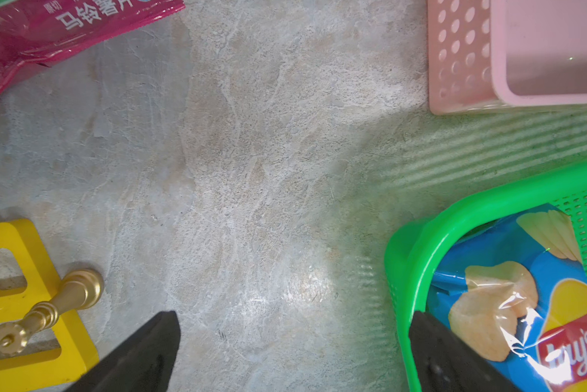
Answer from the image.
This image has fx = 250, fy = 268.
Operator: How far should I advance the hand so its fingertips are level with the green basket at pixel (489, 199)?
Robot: Approximately 6.0 cm.
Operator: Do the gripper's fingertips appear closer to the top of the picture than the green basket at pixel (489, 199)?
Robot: No.
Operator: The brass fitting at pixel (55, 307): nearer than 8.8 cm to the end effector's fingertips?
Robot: no
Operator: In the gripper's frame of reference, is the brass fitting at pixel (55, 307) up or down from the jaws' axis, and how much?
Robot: It's 6.3 cm down in the gripper's frame.
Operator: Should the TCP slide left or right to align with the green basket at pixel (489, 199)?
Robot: From what I can see, right.
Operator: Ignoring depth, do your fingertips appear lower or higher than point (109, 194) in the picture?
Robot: The fingertips are lower in the picture.
